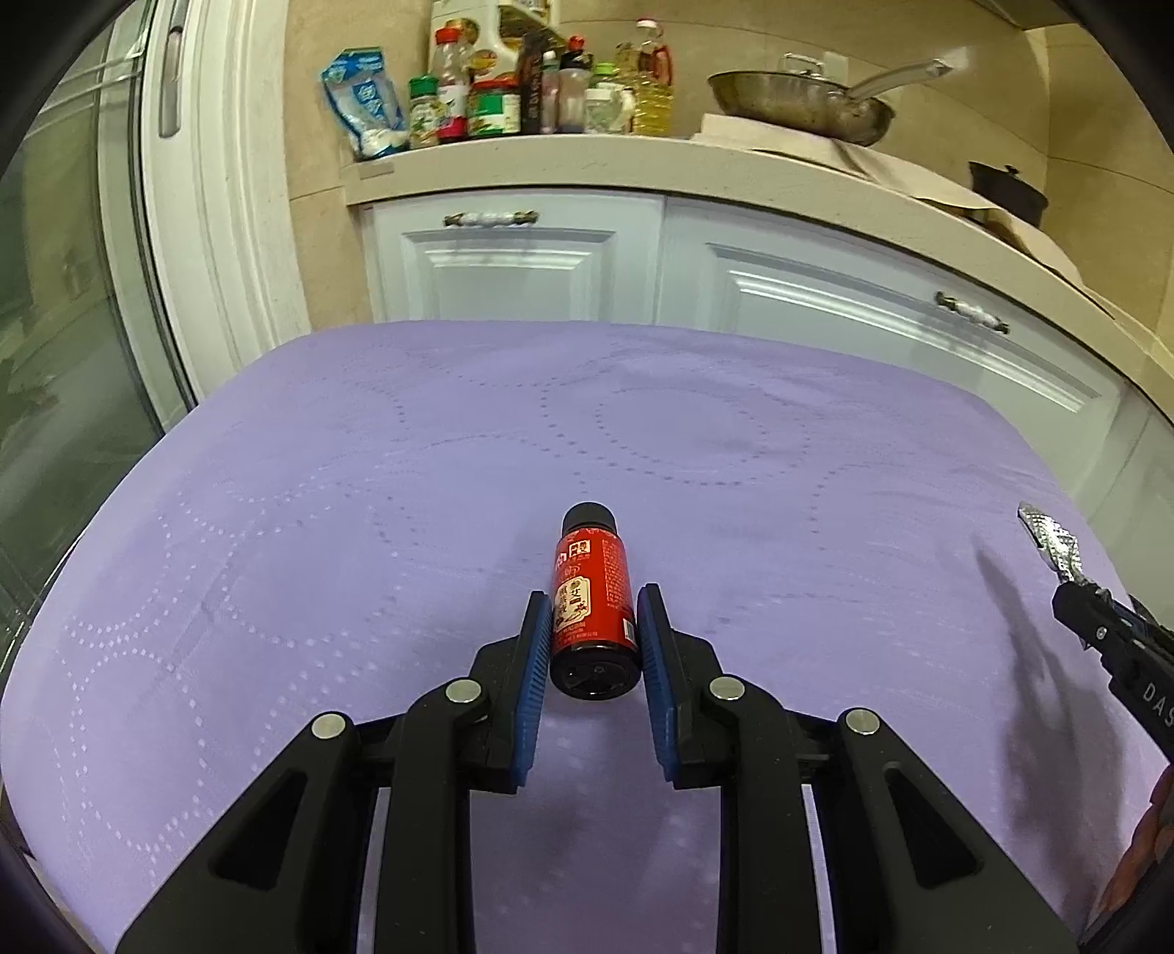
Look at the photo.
- the small red bottle real width: 22 mm
- more distant of the purple tablecloth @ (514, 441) / the small red bottle: the purple tablecloth
